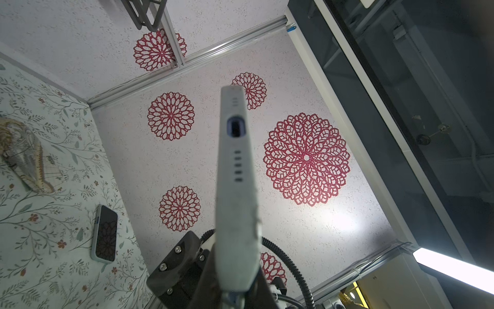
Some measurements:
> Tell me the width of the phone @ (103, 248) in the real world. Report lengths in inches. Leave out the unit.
2.6
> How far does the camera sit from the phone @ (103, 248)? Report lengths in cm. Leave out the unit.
45.4
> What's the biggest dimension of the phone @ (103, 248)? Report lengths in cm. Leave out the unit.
14.3
